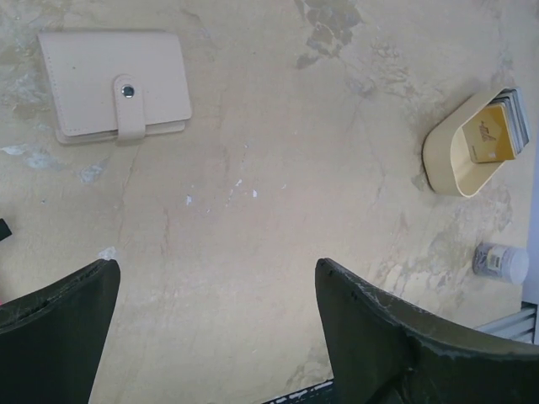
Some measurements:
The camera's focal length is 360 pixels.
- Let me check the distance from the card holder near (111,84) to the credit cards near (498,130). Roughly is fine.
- 51 centimetres
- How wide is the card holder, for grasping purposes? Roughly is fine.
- 10 centimetres
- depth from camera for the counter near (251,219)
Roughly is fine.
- 36 centimetres
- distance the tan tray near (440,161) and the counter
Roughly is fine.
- 28 centimetres
